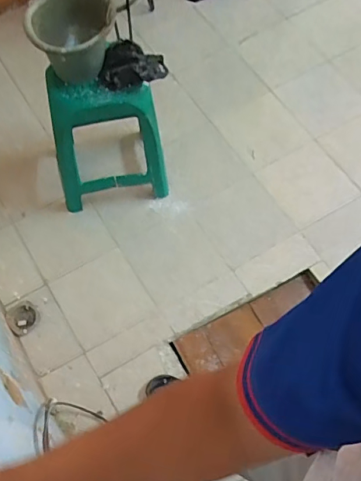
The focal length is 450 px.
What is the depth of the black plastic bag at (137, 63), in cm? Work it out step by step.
Edges: (100, 72), (168, 71)
True span ≈ 21.3 cm
Apparent span = √((168 − 100)² + (72 − 71)²) = 68 px
Depth = focal length × true span / apparent span = 450 × 21.3 / 68 = 141.0 cm
